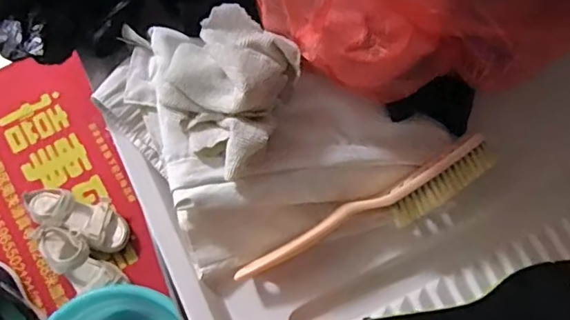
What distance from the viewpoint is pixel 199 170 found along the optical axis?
0.42m

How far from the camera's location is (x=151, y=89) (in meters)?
0.44

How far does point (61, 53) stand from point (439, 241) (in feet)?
1.16

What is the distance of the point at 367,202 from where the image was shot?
0.43 meters

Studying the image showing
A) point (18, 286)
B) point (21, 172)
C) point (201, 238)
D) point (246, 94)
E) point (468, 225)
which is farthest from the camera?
point (21, 172)

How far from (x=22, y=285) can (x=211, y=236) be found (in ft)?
3.32

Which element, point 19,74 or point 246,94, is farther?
point 19,74

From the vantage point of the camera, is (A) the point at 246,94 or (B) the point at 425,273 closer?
(A) the point at 246,94

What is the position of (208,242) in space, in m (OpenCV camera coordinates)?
(-0.061, 0.065, 0.428)

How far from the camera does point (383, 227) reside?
1.492ft

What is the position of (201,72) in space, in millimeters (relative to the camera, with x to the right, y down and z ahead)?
(-63, -66, 409)

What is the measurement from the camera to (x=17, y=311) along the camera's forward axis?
1.23m

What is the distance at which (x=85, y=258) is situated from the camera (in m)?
1.23

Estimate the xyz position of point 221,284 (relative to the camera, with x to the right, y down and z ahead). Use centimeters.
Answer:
(-5.0, 9.8, 42.7)

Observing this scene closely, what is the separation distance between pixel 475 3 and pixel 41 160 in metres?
1.29

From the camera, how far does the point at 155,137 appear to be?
0.44m

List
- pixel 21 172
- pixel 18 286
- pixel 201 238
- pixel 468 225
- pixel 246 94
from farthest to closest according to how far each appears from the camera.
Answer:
pixel 21 172
pixel 18 286
pixel 468 225
pixel 201 238
pixel 246 94

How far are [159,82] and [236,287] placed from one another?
175 mm

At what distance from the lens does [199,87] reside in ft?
1.35

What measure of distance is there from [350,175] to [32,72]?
1.25 meters

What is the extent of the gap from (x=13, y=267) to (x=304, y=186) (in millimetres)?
1127

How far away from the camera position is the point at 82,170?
55.90 inches
